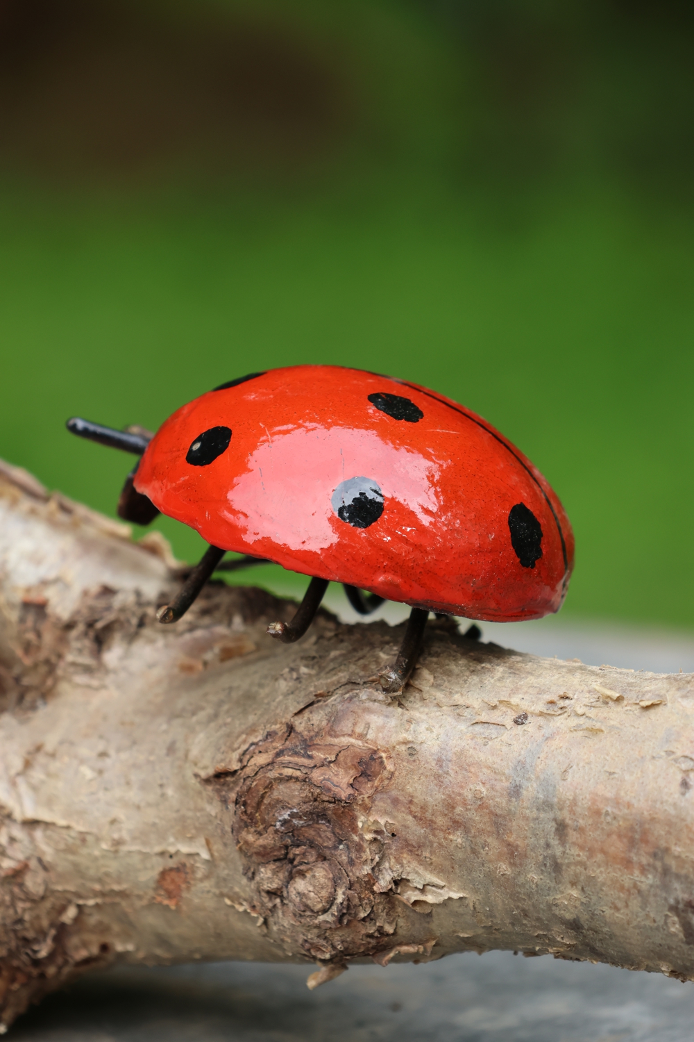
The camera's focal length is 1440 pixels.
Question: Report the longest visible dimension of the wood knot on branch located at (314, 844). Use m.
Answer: 0.031

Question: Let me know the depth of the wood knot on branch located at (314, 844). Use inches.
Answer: 7.5

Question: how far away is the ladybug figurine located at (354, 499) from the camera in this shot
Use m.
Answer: 0.177

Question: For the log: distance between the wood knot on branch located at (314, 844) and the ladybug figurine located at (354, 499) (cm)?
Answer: 4.7

